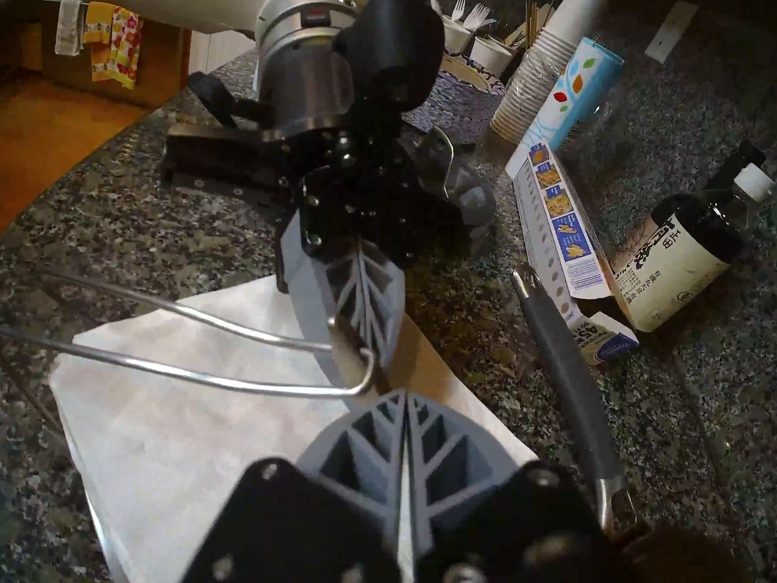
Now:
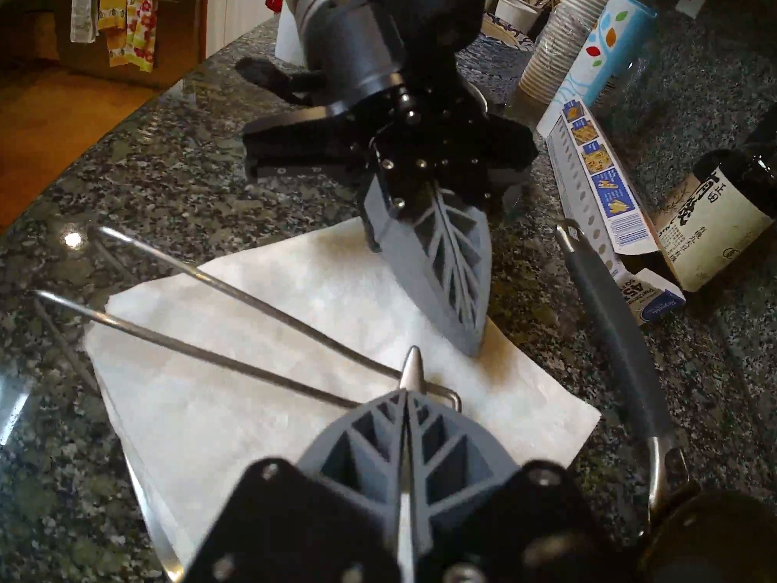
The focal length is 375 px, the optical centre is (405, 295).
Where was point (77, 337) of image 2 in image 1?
[42, 371]
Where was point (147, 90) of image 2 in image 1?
[128, 107]
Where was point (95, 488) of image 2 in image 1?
[58, 519]
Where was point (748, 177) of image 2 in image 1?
[704, 224]
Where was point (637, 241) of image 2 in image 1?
[592, 285]
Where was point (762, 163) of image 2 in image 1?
[717, 211]
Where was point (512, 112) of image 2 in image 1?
[483, 151]
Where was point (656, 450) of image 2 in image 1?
[603, 492]
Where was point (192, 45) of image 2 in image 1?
[175, 67]
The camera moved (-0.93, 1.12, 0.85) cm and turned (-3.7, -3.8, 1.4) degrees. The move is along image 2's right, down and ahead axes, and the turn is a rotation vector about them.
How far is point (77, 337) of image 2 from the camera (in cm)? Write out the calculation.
Same point in image 1: (42, 371)
Lens distortion: too large to triangulate
Depth ≈ 17.2 cm
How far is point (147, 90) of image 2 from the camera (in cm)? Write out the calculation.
Same point in image 1: (128, 107)
Lens distortion: too large to triangulate
Depth ≈ 178.4 cm
